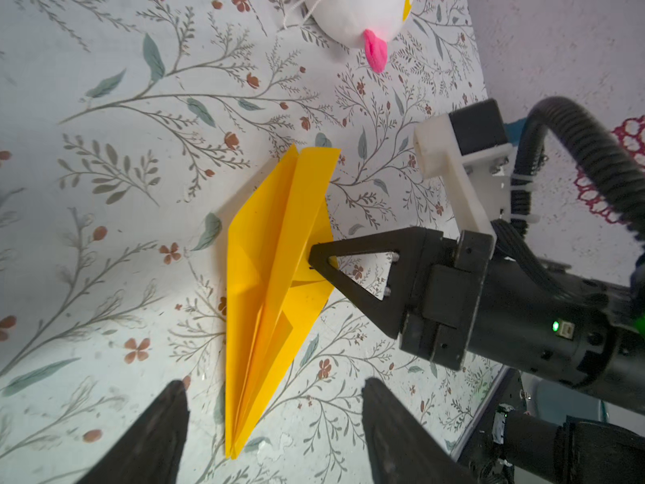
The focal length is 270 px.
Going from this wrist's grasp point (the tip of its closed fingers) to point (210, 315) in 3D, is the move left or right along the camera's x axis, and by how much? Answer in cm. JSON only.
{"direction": "left", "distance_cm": 5.8}

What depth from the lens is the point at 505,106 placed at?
0.588 m

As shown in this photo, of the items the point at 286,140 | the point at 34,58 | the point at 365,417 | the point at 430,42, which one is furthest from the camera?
the point at 430,42

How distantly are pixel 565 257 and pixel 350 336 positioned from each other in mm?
555

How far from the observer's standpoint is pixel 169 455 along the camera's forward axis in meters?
0.072

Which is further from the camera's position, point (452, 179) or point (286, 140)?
point (286, 140)

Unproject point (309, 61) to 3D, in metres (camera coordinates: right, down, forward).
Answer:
(-0.014, -0.156, 0.251)

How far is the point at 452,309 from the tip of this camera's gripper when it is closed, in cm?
9.6

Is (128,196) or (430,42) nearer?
(128,196)

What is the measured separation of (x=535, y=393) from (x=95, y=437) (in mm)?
610

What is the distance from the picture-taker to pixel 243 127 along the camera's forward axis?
0.198 meters

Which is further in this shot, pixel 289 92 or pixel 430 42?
pixel 430 42

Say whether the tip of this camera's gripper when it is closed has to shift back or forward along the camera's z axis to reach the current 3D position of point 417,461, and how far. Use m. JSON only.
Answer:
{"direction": "back", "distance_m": 0.028}

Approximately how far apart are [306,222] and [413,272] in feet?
0.235

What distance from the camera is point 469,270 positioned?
0.476 feet

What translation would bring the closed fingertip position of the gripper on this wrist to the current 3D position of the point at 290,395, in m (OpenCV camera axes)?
(-0.009, 0.060, 0.114)

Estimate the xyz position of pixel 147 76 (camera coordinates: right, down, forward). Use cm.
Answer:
(-11.0, -9.8, 15.4)

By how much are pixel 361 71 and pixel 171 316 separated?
0.293 meters

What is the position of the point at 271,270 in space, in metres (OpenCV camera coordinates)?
(-0.037, 0.018, 0.187)

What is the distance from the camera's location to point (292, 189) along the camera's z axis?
19.2 cm

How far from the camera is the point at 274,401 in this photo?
0.196 metres

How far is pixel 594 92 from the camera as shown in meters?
0.517

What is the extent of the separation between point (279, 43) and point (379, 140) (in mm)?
140

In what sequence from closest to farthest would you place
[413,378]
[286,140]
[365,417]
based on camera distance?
[365,417], [286,140], [413,378]

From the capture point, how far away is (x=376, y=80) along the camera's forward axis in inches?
12.59

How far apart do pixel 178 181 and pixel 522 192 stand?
0.213m

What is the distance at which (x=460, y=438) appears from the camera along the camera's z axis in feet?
1.224
